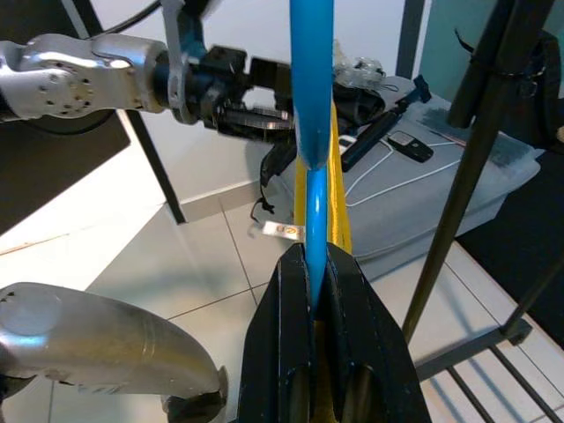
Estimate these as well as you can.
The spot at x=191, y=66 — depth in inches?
10.6in
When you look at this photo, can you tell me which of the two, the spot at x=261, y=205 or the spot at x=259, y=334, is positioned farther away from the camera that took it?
the spot at x=261, y=205
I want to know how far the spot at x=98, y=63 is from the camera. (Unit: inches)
10.6in
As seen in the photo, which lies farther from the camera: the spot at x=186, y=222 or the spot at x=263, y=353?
the spot at x=186, y=222
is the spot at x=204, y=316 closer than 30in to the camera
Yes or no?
no
